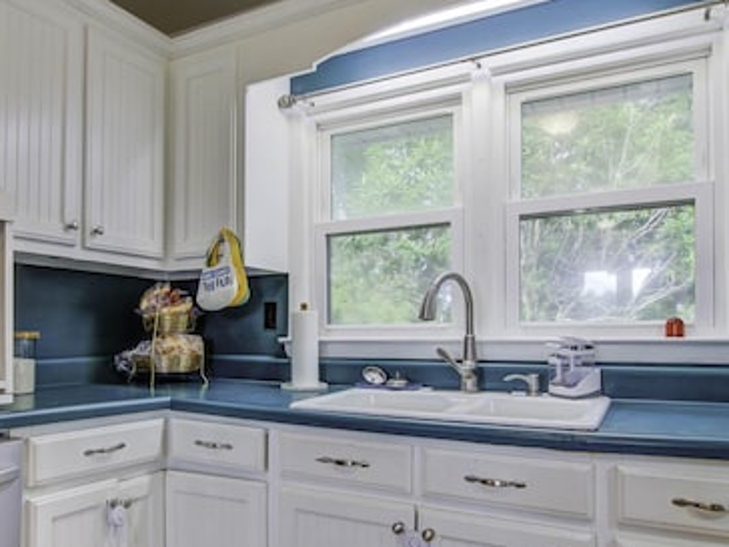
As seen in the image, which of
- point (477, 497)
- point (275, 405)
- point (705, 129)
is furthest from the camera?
point (705, 129)

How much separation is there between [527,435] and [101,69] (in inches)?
75.1

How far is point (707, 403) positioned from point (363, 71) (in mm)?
1619

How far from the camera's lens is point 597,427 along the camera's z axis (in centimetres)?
131

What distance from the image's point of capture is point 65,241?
1.92 m

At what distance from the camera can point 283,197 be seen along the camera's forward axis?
240 cm

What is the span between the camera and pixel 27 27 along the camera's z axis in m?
1.85

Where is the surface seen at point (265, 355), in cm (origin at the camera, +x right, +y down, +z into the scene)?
(-42, 35, 235)

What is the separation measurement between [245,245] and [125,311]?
71cm

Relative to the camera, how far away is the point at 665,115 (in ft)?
6.52

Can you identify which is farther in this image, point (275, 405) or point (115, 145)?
point (115, 145)

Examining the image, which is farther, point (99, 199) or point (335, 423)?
point (99, 199)

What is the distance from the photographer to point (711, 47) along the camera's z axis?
6.29ft

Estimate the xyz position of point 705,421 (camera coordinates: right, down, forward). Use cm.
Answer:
(80, 36, 140)

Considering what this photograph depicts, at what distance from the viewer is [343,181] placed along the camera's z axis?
246cm

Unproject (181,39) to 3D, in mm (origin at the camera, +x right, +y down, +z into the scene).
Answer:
(-749, -936, 2356)

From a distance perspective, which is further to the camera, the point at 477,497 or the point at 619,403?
the point at 619,403

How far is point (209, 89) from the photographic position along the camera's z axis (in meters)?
2.30

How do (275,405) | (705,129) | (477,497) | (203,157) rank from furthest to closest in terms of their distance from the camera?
1. (203,157)
2. (705,129)
3. (275,405)
4. (477,497)

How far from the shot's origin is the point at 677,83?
6.51 feet

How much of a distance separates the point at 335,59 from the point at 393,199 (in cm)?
59

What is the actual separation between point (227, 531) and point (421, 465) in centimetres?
66

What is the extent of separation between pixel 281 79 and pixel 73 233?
38.5 inches
